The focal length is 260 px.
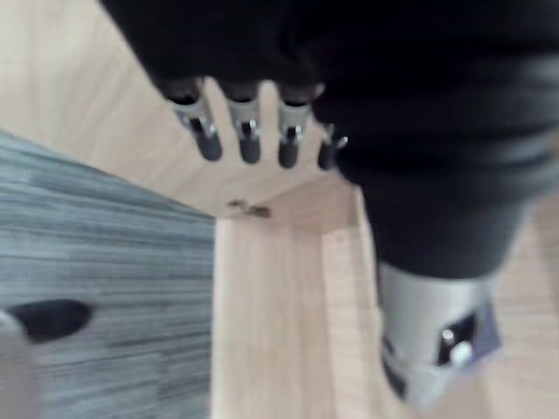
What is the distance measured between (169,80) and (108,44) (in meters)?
0.26

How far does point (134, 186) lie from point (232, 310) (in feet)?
1.18

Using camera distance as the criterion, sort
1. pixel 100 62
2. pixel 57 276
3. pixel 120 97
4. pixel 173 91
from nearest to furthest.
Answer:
pixel 173 91 < pixel 100 62 < pixel 120 97 < pixel 57 276

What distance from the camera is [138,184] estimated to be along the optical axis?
545 mm

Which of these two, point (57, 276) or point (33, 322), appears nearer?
point (33, 322)

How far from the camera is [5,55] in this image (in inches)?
10.88

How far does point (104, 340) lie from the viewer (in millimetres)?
503

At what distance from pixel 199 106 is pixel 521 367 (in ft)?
2.22

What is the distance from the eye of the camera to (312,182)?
45.6 centimetres

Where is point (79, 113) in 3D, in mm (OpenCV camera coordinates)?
(-278, -136, 356)

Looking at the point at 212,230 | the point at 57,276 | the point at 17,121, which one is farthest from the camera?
the point at 212,230

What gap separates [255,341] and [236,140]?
0.49m

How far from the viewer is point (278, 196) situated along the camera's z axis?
1.748 feet

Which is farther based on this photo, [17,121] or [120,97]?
[17,121]

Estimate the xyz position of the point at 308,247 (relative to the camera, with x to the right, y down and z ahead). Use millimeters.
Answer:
(69, 99, 817)

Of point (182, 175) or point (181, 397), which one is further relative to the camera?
point (181, 397)

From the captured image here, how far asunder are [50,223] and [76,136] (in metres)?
0.19

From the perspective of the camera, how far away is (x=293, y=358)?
69.7 centimetres

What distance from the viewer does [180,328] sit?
1.958ft

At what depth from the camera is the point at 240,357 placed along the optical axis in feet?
1.99

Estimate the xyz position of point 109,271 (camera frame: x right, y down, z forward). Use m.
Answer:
(-0.355, 0.114, 0.532)

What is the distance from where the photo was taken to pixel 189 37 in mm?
56

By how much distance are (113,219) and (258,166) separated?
35.3 cm
